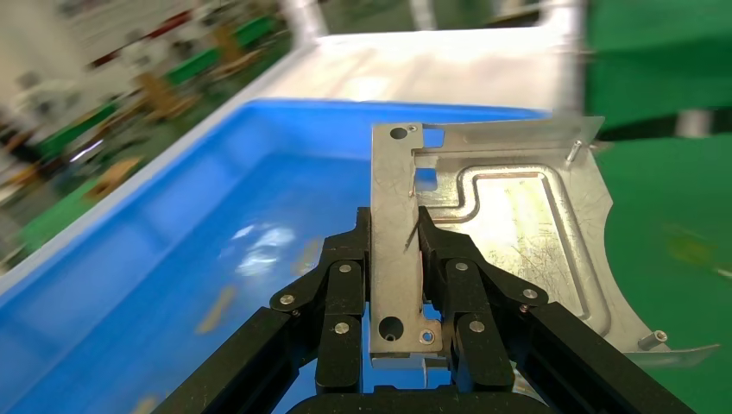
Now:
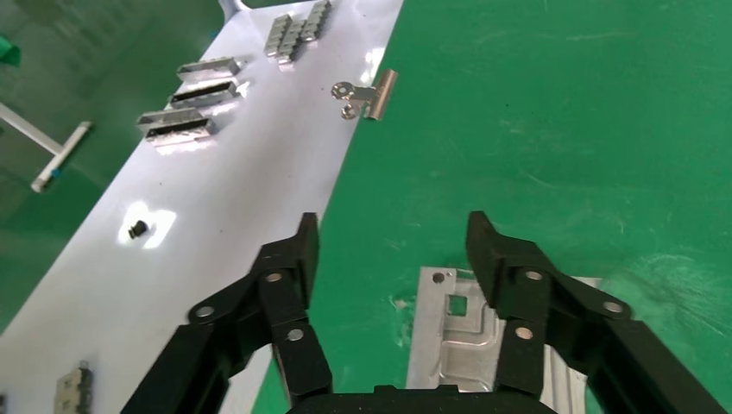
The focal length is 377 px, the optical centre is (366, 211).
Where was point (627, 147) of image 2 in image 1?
out of view
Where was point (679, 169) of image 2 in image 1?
out of view
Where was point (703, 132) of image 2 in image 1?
out of view
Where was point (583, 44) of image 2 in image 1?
out of view
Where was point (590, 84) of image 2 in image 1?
out of view
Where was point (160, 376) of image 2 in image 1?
on the gripper
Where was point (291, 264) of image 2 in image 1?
on the gripper
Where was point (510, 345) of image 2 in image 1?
on the gripper
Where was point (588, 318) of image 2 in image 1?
on the gripper
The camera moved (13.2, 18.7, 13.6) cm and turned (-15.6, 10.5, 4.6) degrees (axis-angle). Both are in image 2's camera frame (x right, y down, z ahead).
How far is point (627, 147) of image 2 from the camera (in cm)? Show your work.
Match in image 1: out of view, so can't triangulate
Depth: about 29.9 cm
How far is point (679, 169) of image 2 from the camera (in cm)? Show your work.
Match in image 1: out of view, so can't triangulate
Depth: about 27.8 cm
